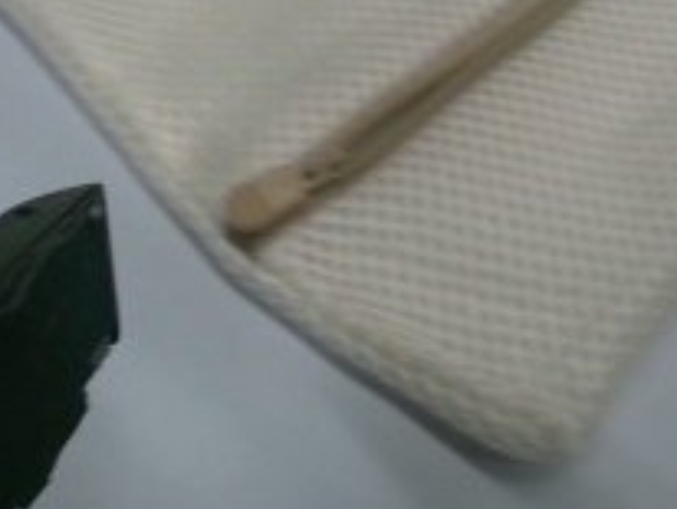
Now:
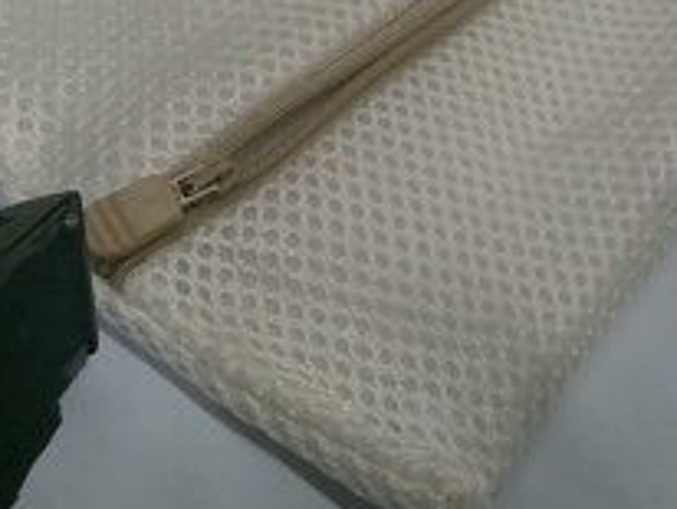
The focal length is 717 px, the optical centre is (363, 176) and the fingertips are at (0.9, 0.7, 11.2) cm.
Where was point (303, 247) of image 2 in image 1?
[410, 224]
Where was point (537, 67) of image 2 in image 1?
[616, 63]
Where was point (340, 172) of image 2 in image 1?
[438, 160]
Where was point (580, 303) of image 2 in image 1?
[661, 269]
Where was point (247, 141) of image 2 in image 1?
[359, 136]
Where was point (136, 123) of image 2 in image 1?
[266, 124]
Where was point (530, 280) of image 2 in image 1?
[614, 249]
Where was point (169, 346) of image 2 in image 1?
[297, 305]
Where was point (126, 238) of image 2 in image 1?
[263, 215]
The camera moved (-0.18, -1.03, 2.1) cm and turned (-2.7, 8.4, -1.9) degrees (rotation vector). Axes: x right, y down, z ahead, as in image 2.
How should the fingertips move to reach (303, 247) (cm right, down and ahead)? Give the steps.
In image 1: (410, 224)
Lens distortion: small
With the camera's turn undone = (410, 224) rotated by (2.7, -8.4, 1.9) degrees = (304, 190)
Shift in y = 190 - 247 = -57 px
Pixels from centre = 190 - 176 = 14 px
Depth = (focal length * move down - pixels from centre * move ahead) / shift = (717 * (-1.03) - 14 * 2.1) / (-57) = (-738.51 - 29.4) / (-57) = -767.91 / (-57) = 13.5 cm
Right of the camera = (x - centre x) * depth / focal length = (303 - 363) * 13.5 / 717 = -1.1 cm
Down from the camera = (y - centre y) * depth / focal length = (247 - 176) * 13.5 / 717 = 1.3 cm
Offset = (right, down, depth) - fingertips = (-1.1, 1.3, 13.5) - (0.9, 0.7, 11.2) = (-2.0, 0.6, 2.3) cm
Would closing now pinch that exact spot? no
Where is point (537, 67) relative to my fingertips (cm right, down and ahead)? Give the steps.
In image 1: (616, 63)
Lens distortion: small, but the point shifts too little to triangulate reliably
Depth by eye: about 15.7 cm
Right of the camera = (x - centre x) * depth / focal length = (537 - 363) * 15.7 / 717 = 3.8 cm
Down from the camera = (y - centre y) * depth / focal length = (67 - 176) * 15.7 / 717 = -2.4 cm
Offset = (right, down, depth) - fingertips = (3.8, -2.4, 15.7) - (0.9, 0.7, 11.2) = (2.9, -3.1, 4.5) cm
Would closing now pinch that exact spot? no
